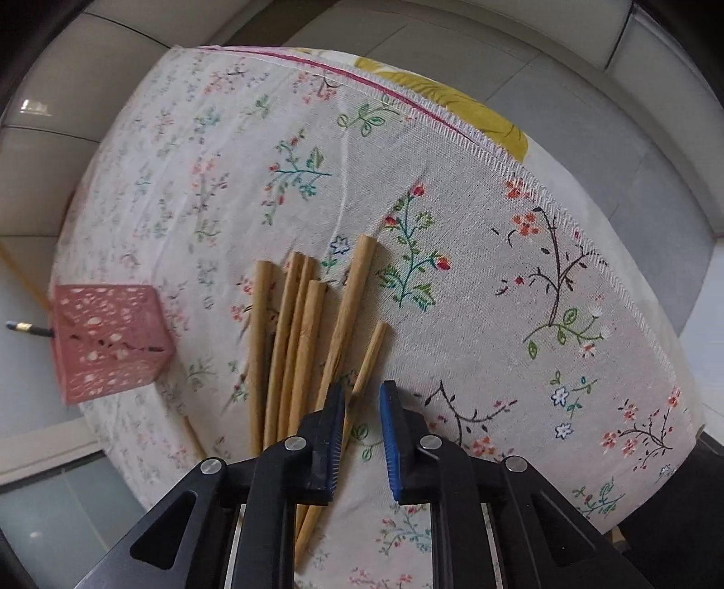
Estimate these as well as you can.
more remote of the surface at column 321, row 462 and the surface at column 207, row 183: the surface at column 207, row 183
the surface at column 486, row 279 to the surface at column 207, row 183 dist: 18.8 centimeters
the surface at column 393, row 273 z-depth: 12.0 centimeters
nearer to lens (the surface at column 309, row 406 / the surface at column 486, row 279): the surface at column 486, row 279
range the surface at column 449, row 156 to the surface at column 321, row 462: 12.6 centimeters
the surface at column 376, row 189 / the surface at column 393, row 273 distance: 4.0 centimeters
